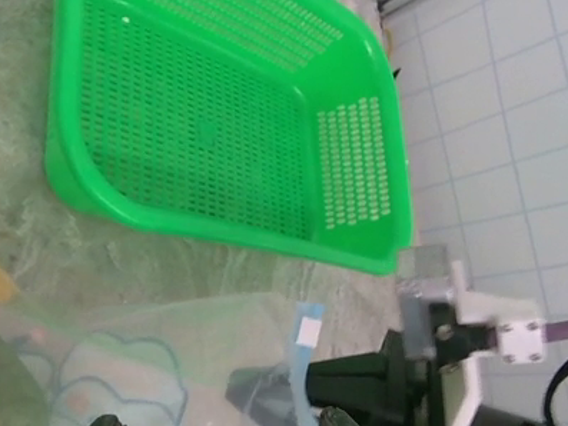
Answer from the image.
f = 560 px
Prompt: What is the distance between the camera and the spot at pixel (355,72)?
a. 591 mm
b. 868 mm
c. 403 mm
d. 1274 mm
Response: a

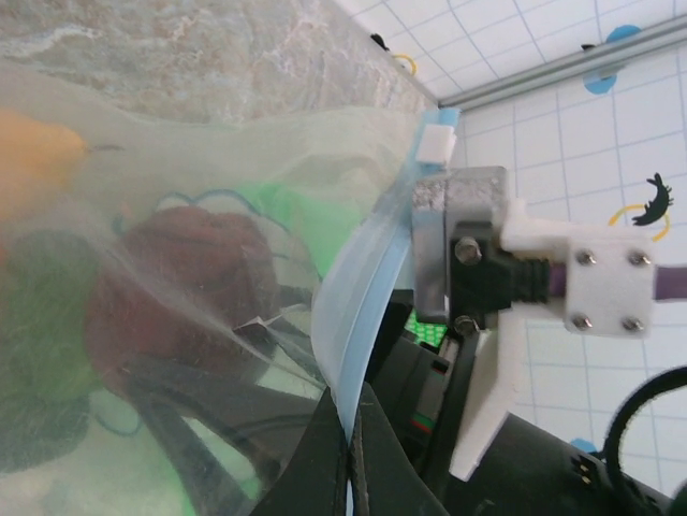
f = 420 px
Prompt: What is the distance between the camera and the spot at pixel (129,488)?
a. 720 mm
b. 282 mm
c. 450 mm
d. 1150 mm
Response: b

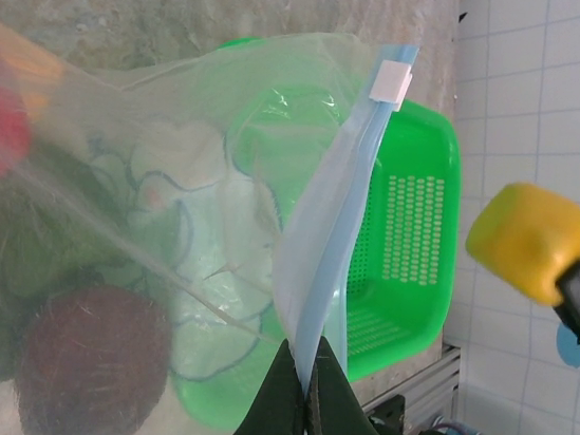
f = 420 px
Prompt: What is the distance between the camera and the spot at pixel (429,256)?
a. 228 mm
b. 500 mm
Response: b

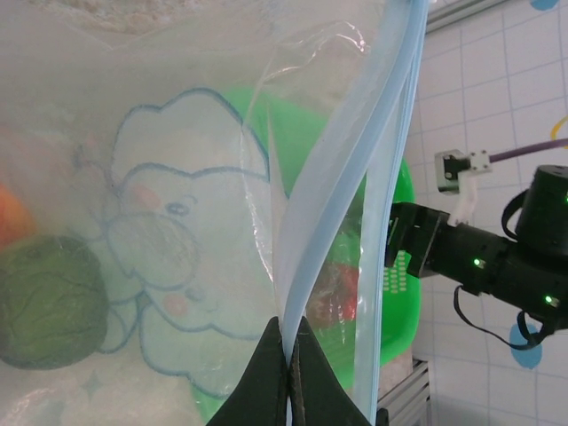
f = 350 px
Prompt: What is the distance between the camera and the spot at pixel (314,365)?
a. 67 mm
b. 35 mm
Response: a

